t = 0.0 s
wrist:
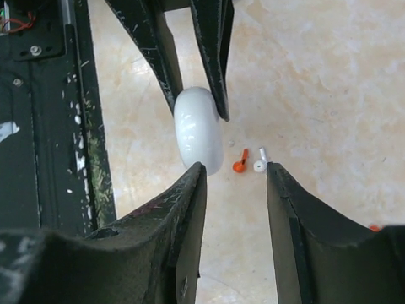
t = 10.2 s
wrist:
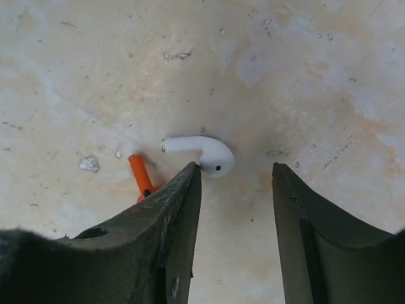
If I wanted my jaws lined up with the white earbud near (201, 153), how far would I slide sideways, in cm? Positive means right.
-1.7

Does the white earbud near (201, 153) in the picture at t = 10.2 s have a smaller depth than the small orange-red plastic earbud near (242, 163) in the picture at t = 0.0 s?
yes

